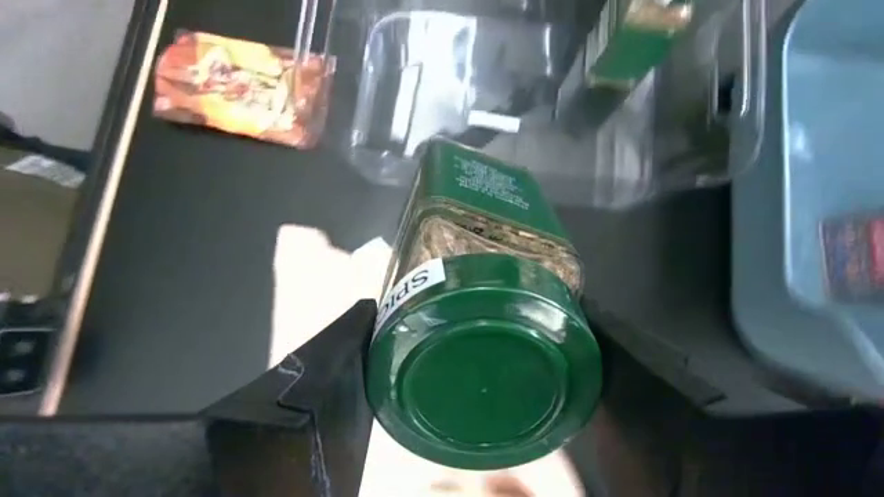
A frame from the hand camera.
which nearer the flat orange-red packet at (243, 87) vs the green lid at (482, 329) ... the green lid
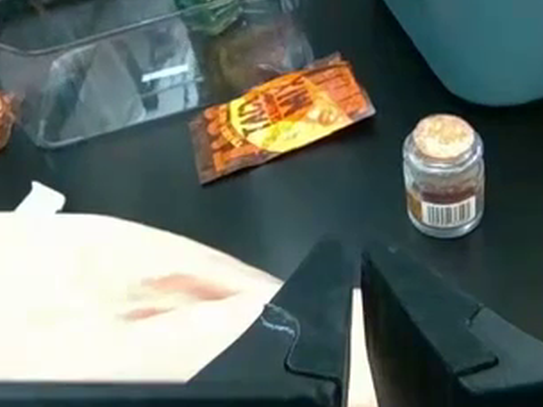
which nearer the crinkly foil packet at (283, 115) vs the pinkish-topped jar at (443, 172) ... the pinkish-topped jar
